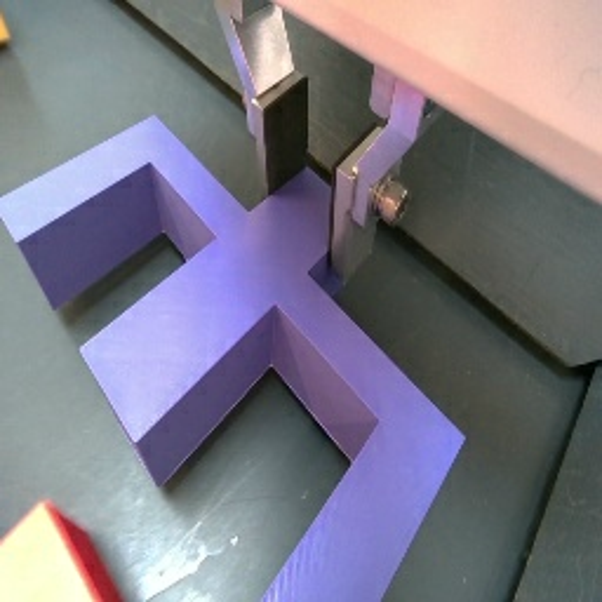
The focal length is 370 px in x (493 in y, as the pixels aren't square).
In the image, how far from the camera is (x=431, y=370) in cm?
16.0

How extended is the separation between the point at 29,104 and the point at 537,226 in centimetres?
28.2

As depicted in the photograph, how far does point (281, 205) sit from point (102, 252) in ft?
0.253

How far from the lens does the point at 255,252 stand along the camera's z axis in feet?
0.437

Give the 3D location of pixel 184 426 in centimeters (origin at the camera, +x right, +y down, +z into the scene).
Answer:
(-3.5, 3.0, 11.6)

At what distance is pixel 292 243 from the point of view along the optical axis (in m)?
0.137

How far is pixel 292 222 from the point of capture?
0.142 m

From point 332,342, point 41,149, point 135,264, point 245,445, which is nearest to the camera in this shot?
point 332,342

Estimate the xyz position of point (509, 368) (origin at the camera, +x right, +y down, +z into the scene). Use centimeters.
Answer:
(9.6, 2.3, 16.3)

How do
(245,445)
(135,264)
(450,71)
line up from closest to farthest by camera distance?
(450,71)
(245,445)
(135,264)

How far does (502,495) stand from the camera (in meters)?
0.138

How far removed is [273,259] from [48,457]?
9.8 cm

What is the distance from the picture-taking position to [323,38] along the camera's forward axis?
0.655 feet

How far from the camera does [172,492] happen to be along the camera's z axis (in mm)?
130

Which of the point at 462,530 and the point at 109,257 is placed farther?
the point at 109,257

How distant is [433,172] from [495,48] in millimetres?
122

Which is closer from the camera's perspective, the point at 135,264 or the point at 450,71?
the point at 450,71

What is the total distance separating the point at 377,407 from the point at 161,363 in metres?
0.065

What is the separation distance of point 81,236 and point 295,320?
0.293 ft

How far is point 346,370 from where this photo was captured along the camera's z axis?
0.112 m

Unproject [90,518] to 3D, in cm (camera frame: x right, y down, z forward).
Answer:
(-7.0, 5.6, 12.4)

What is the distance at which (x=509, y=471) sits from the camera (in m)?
0.142

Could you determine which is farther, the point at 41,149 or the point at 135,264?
the point at 41,149
